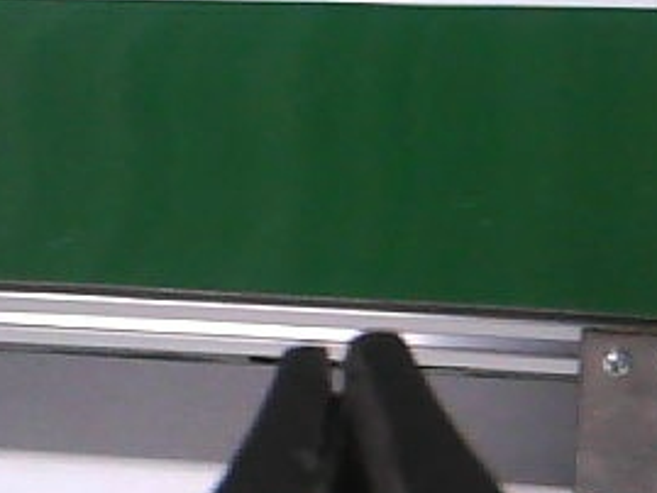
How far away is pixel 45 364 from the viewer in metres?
0.415

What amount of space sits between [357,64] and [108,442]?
5.81 inches

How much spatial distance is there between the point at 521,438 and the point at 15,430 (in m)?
0.160

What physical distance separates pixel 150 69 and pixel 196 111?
3.1 centimetres

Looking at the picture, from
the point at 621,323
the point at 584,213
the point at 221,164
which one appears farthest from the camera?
the point at 221,164

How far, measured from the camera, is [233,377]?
407 millimetres

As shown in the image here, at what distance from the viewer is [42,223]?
1.180 feet

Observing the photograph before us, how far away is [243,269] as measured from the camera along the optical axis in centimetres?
34.0

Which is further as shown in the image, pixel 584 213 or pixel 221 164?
pixel 221 164

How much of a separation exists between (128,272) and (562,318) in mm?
121

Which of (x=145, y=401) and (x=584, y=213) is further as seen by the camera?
(x=145, y=401)

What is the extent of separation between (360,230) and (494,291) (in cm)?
4.5

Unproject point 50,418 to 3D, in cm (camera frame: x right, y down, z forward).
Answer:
(-9.0, 5.5, 39.8)

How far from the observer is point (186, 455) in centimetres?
38.5

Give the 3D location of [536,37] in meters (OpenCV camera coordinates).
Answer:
(0.072, -0.072, 0.413)

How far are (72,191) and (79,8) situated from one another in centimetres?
10.3

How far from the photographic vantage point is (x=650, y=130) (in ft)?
1.227

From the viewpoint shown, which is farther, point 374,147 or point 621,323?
point 374,147

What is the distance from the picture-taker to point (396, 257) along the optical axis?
339 mm

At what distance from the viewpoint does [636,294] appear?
323mm

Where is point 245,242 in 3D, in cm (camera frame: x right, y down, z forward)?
(-2.4, -0.1, 34.8)

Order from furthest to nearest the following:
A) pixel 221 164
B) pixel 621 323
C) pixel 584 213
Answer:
pixel 221 164
pixel 584 213
pixel 621 323

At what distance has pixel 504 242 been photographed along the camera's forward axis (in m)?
0.341
